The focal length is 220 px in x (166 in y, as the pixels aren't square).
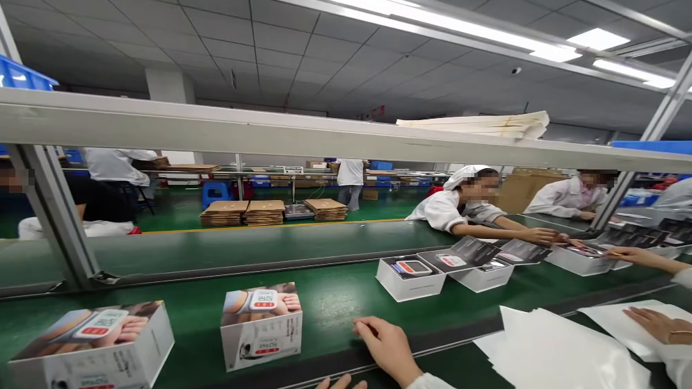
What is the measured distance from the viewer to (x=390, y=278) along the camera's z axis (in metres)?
0.570

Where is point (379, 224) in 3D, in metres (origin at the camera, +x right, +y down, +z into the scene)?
(0.176, 0.208, 1.151)

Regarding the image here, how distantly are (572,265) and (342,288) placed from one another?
0.844 meters

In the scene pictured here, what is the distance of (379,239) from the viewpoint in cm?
114.2

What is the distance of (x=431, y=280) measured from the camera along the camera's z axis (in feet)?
1.856

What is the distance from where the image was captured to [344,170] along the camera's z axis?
3454 mm

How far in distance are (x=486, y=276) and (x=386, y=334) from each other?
0.392m

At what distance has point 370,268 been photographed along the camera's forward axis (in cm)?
65.6

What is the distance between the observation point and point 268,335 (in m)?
0.340

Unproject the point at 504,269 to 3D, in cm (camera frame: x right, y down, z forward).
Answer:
(45.5, 28.7, 63.0)

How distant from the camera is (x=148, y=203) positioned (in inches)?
135.29

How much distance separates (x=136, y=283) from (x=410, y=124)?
81.6 centimetres

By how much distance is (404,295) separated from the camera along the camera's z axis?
21.60 inches

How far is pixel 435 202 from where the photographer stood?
47.10 inches

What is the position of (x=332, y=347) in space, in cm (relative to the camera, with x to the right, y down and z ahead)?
(-2.6, 41.0, 42.5)
